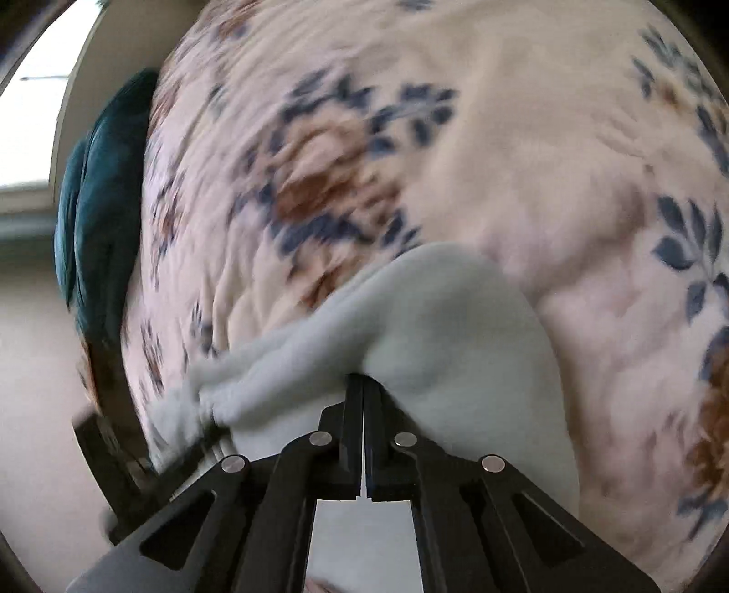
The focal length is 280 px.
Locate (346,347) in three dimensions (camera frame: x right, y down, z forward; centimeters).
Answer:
(-0.9, 1.6, 12.5)

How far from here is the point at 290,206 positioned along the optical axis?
0.210 meters

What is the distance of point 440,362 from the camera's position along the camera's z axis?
0.362ft

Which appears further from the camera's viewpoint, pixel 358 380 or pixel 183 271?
pixel 183 271

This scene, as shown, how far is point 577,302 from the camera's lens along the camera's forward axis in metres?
0.109

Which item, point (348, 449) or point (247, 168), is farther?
point (247, 168)

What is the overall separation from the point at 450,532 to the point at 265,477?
5.2 cm

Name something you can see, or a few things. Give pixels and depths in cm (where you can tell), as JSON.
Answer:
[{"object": "teal cushion", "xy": [100, 205]}, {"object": "bright window", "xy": [32, 114]}, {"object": "pale green fleece pants", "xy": [456, 347], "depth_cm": 10.9}]

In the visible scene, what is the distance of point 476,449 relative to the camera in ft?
0.334

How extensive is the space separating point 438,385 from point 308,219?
0.152m

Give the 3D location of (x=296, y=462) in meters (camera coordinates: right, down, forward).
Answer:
(-0.019, 0.042, 0.068)

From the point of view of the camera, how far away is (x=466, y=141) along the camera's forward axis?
130 millimetres

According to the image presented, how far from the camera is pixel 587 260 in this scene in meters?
0.104

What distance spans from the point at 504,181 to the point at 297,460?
15.2 centimetres

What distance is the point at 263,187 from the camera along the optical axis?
22.7 cm

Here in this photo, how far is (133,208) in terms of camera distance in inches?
19.53

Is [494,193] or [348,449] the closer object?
[348,449]

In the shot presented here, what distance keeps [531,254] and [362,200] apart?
0.109 m
